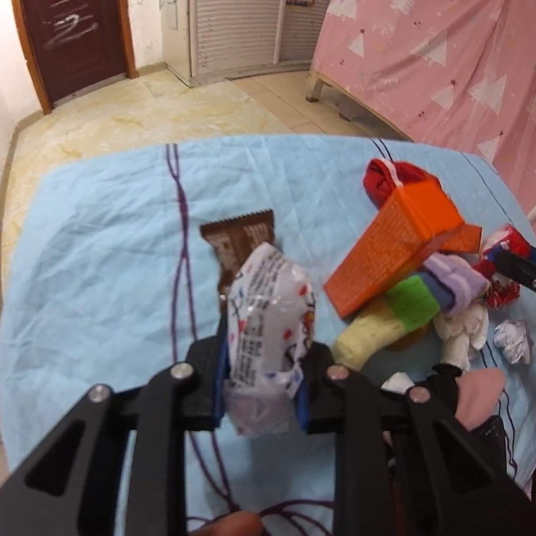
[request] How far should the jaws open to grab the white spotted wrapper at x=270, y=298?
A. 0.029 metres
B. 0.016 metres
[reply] A
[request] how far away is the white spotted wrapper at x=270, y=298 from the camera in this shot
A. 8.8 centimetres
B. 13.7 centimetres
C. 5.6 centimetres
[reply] A
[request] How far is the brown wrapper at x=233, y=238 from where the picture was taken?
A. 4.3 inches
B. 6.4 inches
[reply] B
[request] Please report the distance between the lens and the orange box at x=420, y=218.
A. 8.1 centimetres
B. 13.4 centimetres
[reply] A
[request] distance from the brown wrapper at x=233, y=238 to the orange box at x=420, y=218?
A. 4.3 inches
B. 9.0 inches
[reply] A
